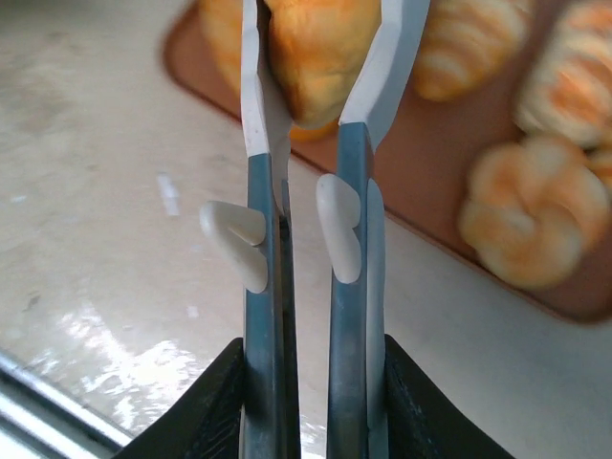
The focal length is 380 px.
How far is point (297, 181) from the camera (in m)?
0.274
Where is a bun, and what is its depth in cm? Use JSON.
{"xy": [534, 214], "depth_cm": 23.6}
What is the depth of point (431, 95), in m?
0.261
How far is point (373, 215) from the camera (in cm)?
8.4
